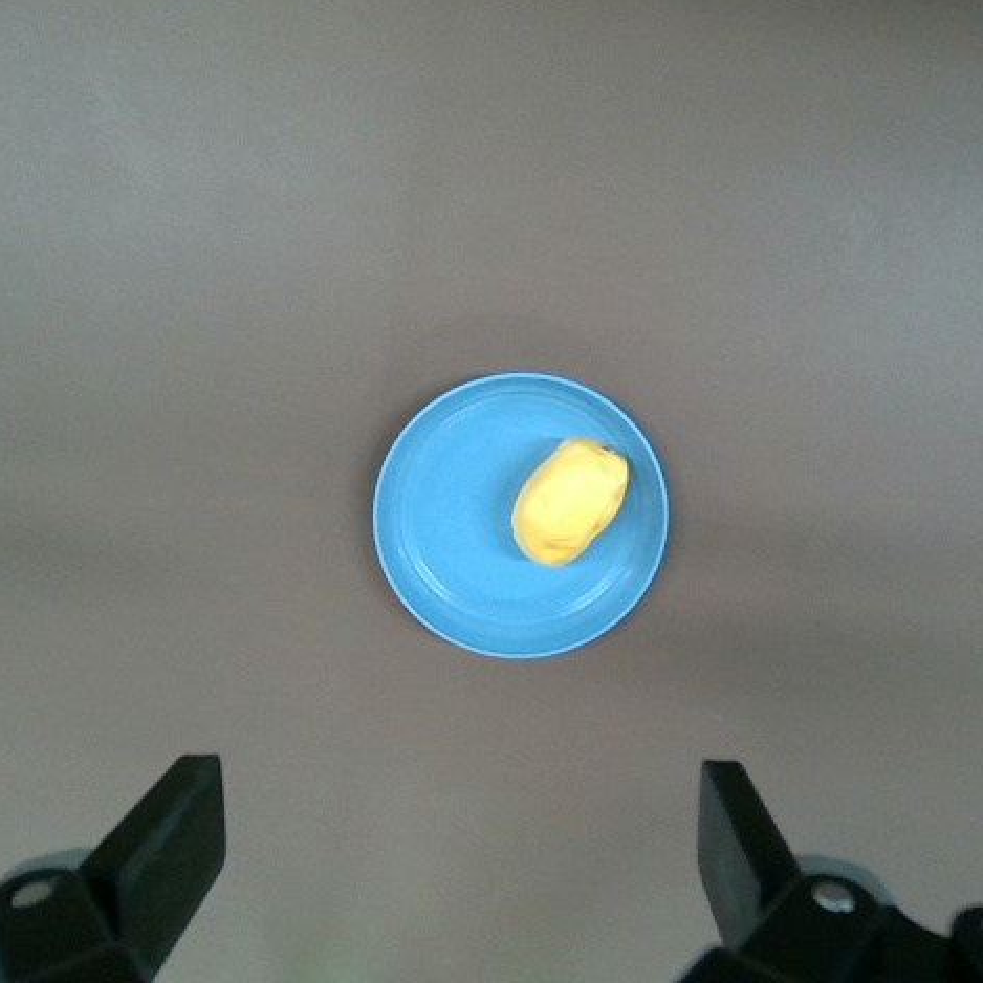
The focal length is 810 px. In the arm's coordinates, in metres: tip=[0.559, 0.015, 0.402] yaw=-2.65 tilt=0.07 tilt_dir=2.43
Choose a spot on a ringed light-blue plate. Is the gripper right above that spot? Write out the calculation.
Ringed light-blue plate: at (460, 464)
Spot straight below the gripper: (485, 463)
Offset right in the picture ≈ -0.018 m
Offset up in the picture ≈ 0.000 m
Picture right, in the arm's axes = (cos(yaw), sin(yaw)) = (cos(-2.65), sin(-2.65)) = (-0.882, -0.472)
Picture up, in the arm's axes = (-sin(yaw), cos(yaw)) = (0.472, -0.882)
Move = offset right × picture right + offset up × picture up = -0.018 × (-0.882, -0.472) + 0.000 × (0.472, -0.882) = (0.016, 0.008) m
Goal = tip + move = (0.559, 0.015) + (0.016, 0.008) = (0.575, 0.023) m
Distance to move = √(0.016² + 0.008²) = 0.018 m
Lined up (within 0.02 m)? 0.018 < 0.02, so yes
